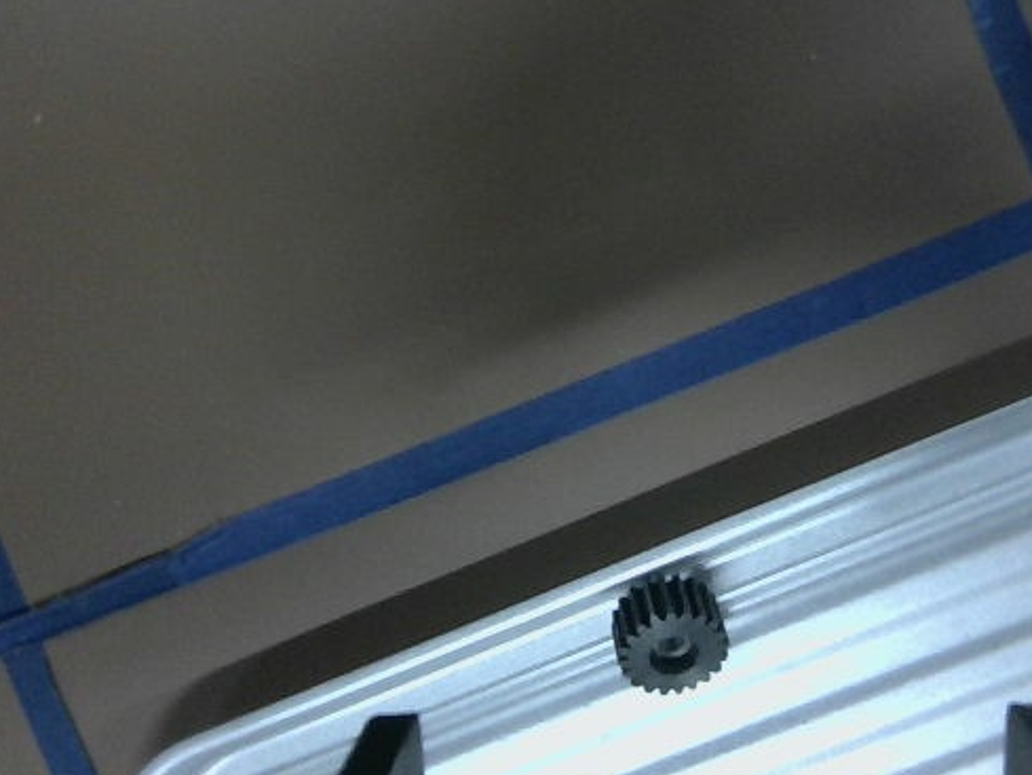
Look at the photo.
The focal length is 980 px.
- true width of the black gear at (x=670, y=636): 2.0 cm
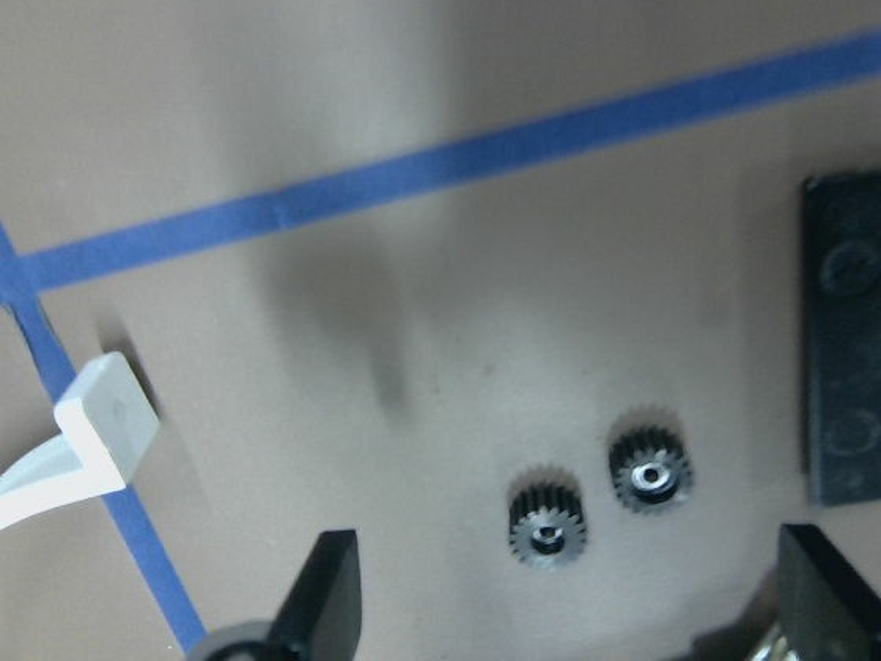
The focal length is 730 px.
- true width of the bearing gear at (x=546, y=515): 2.1 cm
